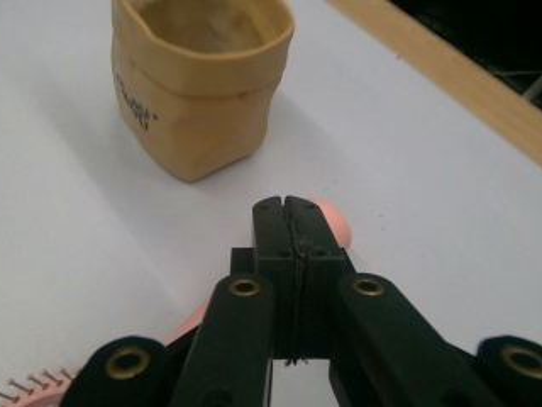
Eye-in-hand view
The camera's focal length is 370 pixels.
> Determine whether the spot at pixel (366, 297) or the spot at pixel (58, 172) is closer to the camera.
The spot at pixel (366, 297).
> For this image, determine the depth of the spot at pixel (305, 263). Roughly is fine. Spell it out.
Eight centimetres.
> Please verify whether the lens is less than 14 centimetres from the spot at pixel (293, 292).
Yep.
